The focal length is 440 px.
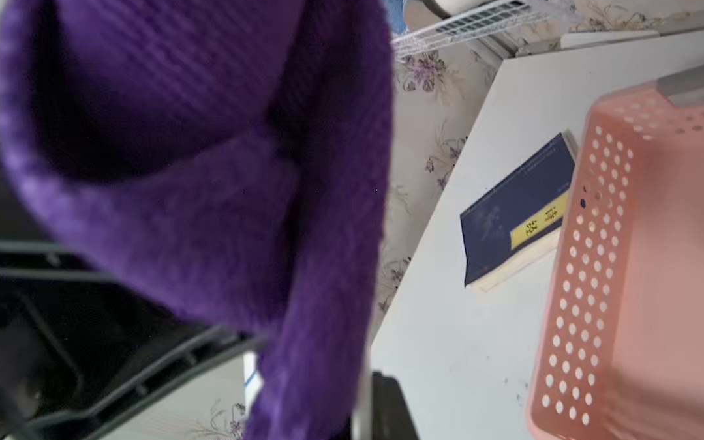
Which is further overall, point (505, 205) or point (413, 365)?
point (413, 365)

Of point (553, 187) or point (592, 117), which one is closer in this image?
point (592, 117)

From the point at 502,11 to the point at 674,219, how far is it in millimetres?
237

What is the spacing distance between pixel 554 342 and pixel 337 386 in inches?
14.61

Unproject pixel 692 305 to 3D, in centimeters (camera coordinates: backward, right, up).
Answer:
(-36.7, 27.6, -6.2)

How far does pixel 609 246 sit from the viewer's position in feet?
1.367

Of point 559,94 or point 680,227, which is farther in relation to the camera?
point 559,94

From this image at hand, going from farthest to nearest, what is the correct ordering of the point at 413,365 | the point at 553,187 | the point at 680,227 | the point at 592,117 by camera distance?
the point at 413,365
the point at 553,187
the point at 592,117
the point at 680,227

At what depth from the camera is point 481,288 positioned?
1.901 feet

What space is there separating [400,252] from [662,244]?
441mm

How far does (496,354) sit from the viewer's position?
0.530 metres

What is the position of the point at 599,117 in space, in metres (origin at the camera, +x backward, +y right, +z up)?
(-0.418, 0.243, 0.095)

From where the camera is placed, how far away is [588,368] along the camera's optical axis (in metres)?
0.399

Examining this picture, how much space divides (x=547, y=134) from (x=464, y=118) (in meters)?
0.222

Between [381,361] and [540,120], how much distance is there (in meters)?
0.414

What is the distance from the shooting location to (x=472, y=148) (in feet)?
2.349

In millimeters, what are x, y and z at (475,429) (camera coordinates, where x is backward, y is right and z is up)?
(-521, 137, -210)

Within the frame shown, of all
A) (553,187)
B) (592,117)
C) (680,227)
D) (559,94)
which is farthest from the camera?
(559,94)

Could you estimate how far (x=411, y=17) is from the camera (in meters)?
0.426

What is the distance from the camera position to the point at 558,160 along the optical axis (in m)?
0.534

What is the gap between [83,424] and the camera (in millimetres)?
112

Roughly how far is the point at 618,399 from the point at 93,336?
42.3 centimetres

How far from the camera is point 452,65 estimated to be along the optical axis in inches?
29.75
